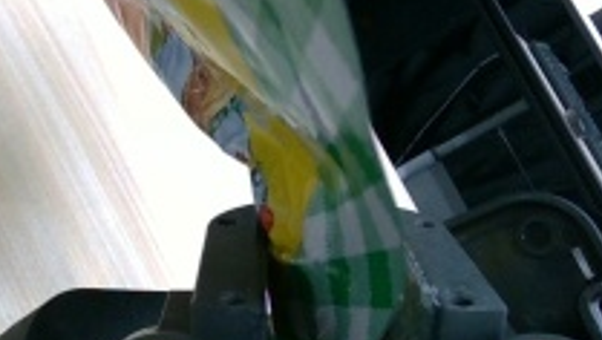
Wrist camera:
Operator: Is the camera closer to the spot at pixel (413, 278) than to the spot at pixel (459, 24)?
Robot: yes
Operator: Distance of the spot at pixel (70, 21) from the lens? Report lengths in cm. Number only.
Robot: 30.7
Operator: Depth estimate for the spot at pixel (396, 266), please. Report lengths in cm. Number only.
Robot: 7.8
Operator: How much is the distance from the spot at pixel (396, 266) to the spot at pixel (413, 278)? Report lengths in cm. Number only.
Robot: 0.8
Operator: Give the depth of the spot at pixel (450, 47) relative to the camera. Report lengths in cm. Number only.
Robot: 191.1
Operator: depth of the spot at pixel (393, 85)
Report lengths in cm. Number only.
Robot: 209.1
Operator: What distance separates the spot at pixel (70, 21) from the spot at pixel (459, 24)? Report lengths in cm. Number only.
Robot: 163.5
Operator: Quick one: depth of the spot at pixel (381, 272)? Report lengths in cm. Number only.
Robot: 7.9
